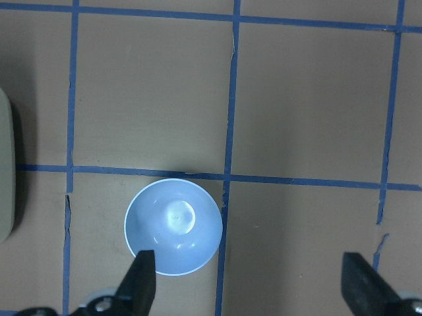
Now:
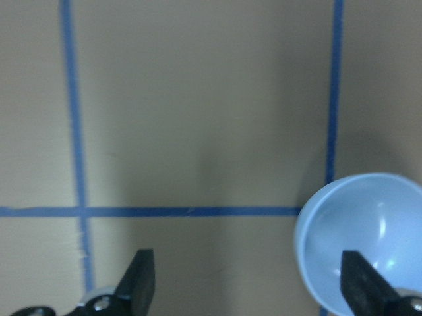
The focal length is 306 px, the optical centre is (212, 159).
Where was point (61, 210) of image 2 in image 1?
[214, 176]
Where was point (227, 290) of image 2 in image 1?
[315, 237]
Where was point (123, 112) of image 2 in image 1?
[257, 117]
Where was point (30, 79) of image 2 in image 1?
[205, 95]
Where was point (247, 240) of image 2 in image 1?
[330, 204]
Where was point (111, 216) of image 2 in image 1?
[244, 181]
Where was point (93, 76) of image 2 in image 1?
[241, 94]
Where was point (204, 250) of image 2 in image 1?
[301, 208]
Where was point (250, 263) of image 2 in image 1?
[331, 220]
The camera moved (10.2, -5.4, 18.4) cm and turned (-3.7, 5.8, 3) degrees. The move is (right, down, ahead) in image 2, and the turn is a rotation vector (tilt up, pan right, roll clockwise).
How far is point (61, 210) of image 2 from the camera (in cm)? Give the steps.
Match in image 1: (214, 176)
Lens distortion: small
Corrected for the turn = (214, 176) rotated by (3.7, -5.8, -3) degrees = (183, 157)
Parallax in x = 183 - 61 = 122 px
Pixels from centre = 183 - 212 = -29 px
Depth = (focal length * move right - pixels from centre * move ahead) / parallax = (306 * 10.2 - (-29) * 18.4) / 122 = (3121.2 - (-533.6)) / 122 = 3654.8 / 122 = 30.0 cm
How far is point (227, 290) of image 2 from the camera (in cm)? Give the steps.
Match in image 1: (315, 237)
Lens distortion: small
Corrected for the turn = (315, 237) rotated by (3.7, -5.8, -3) degrees = (284, 210)
Parallax in y = 210 - 290 = -80 px
Pixels from centre = 210 - 159 = 51 px
Depth = (focal length * move down - pixels from centre * move ahead) / parallax = (306 * (-5.4) - 51 * 18.4) / (-80) = (-1652.4 - 938.4) / (-80) = -2590.8 / (-80) = 32.4 cm
